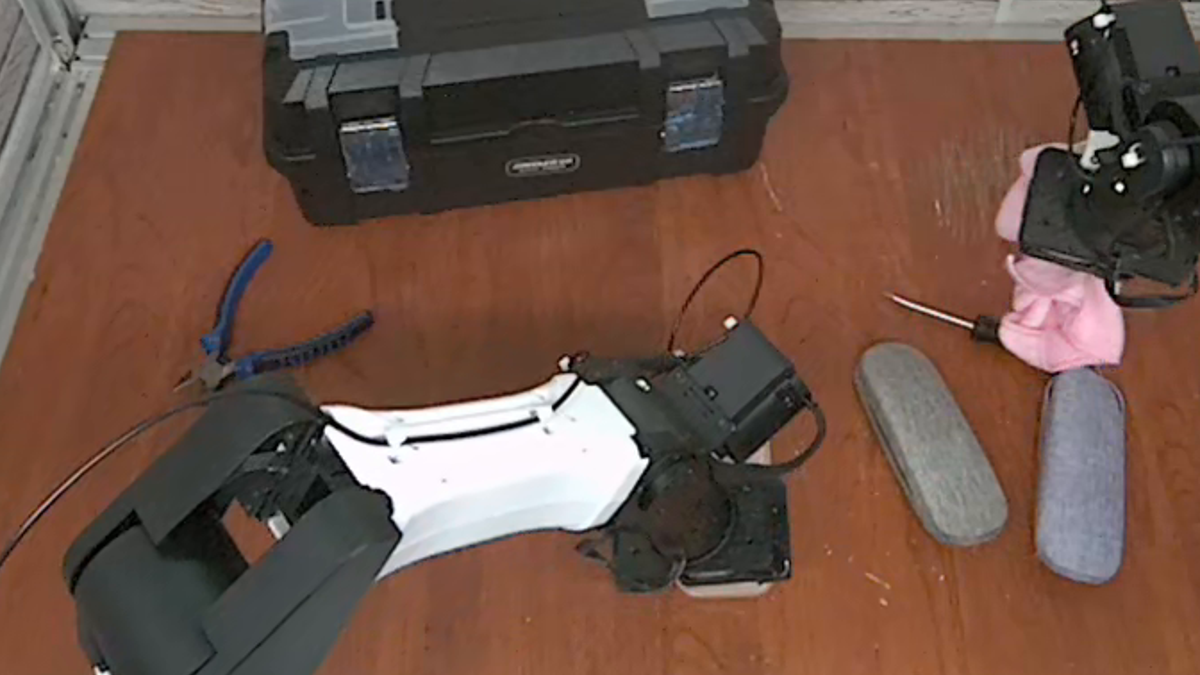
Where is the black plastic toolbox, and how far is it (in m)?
(509, 52), 0.974 m
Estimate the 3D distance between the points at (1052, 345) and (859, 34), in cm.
44.1
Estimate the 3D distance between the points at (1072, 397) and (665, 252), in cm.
33.4
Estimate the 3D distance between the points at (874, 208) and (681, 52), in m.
0.243
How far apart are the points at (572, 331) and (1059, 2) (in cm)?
58.7
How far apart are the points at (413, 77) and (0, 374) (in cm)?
39.9
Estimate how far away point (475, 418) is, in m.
0.583
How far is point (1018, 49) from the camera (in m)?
1.232
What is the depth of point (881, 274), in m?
1.062
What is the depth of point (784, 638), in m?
0.875
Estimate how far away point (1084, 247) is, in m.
0.791
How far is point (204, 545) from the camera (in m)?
0.511
